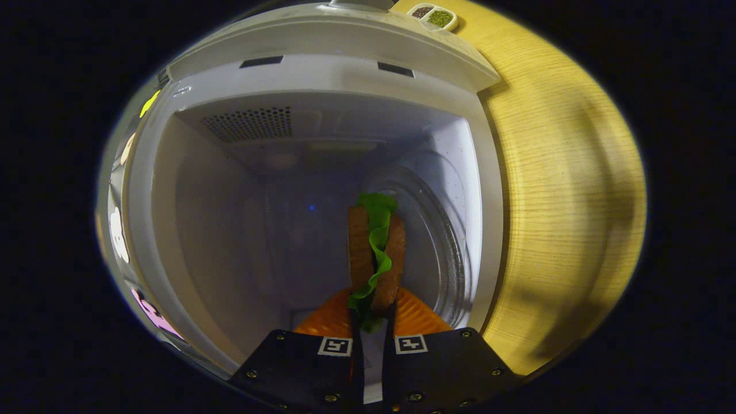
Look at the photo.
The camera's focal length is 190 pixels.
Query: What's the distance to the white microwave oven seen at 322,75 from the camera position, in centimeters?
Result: The depth is 5.4 cm.
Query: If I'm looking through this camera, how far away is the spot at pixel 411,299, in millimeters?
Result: 106 mm.
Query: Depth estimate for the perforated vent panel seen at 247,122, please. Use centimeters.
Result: I'd say 6.9 cm.
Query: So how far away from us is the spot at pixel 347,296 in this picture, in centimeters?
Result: Depth: 11.4 cm.
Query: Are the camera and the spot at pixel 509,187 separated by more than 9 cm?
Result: Yep.
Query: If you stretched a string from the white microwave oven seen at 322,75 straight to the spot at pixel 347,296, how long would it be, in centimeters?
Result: Just about 14.3 cm.
